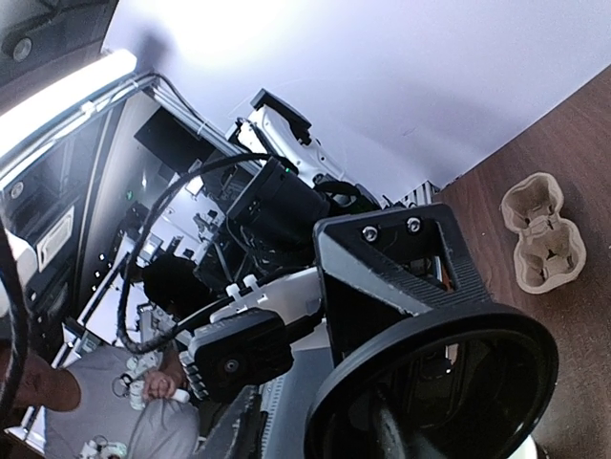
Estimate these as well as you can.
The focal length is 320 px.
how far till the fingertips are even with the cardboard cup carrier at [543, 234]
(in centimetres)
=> About 28.1 cm.
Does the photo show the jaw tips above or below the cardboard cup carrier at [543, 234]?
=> Below.
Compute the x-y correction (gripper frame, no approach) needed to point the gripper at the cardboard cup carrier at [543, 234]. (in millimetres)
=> Right 329 mm / down 74 mm.
